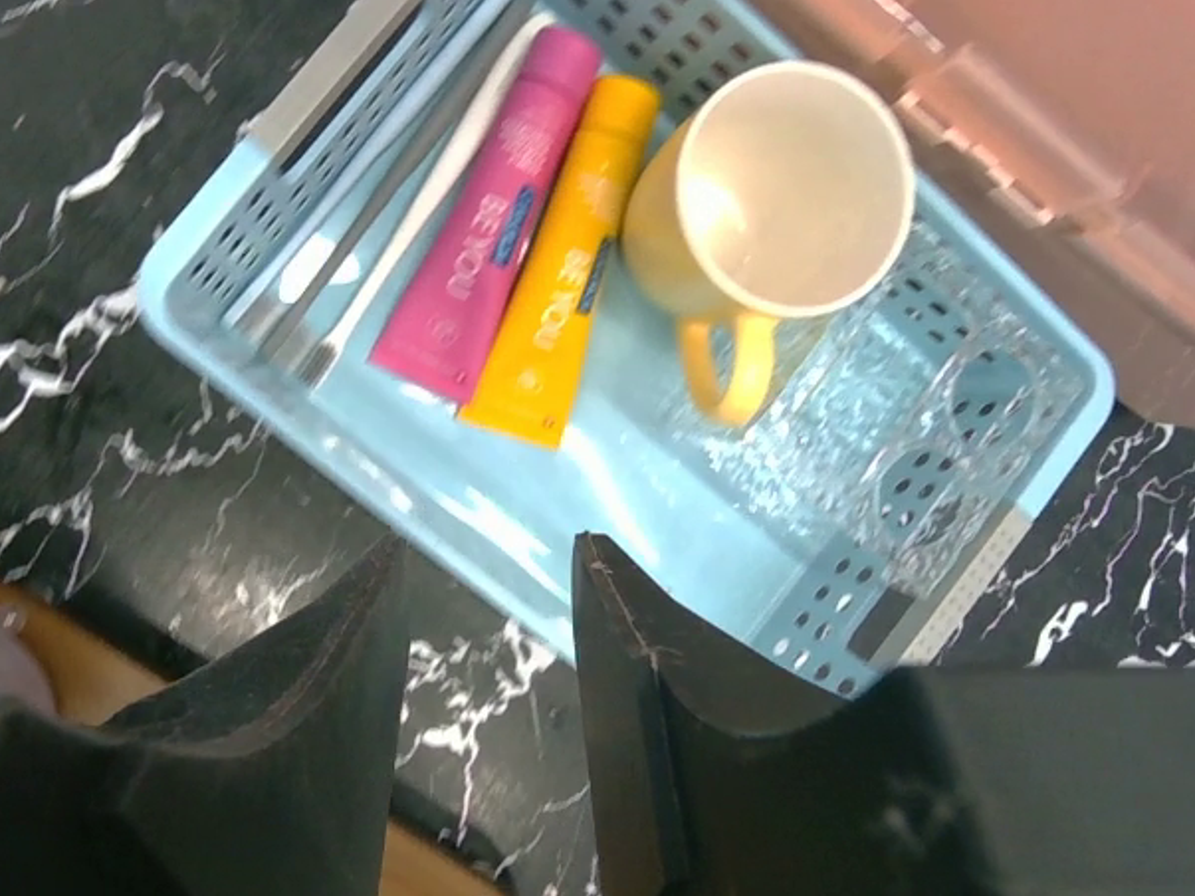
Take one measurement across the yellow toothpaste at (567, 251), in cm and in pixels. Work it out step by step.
True size ~ 14.9 cm
Opposite edges: (506, 435), (626, 76)
Apparent size = sqrt((626 - 506)**2 + (435 - 76)**2) = 379 px
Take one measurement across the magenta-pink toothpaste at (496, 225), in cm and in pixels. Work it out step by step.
True size ~ 15.0 cm
Opposite edges: (416, 386), (589, 40)
Apparent size = sqrt((589 - 416)**2 + (386 - 40)**2) = 387 px
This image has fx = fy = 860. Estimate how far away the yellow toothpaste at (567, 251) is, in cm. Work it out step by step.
Depth = focal length * true size / apparent size = 860 * 14.9 / 379 = 33.8 cm
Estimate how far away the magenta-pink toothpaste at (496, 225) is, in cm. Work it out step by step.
Depth = focal length * true size / apparent size = 860 * 15.0 / 387 = 33.3 cm
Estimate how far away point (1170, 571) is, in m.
0.424
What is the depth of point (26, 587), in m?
0.340
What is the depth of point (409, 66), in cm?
32.5
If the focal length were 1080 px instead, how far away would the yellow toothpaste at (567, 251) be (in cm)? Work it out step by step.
Depth = focal length * true size / apparent size = 1080 * 14.9 / 379 = 42.5 cm
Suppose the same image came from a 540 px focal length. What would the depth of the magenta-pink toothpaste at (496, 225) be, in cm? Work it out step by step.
Depth = focal length * true size / apparent size = 540 * 15.0 / 387 = 20.9 cm
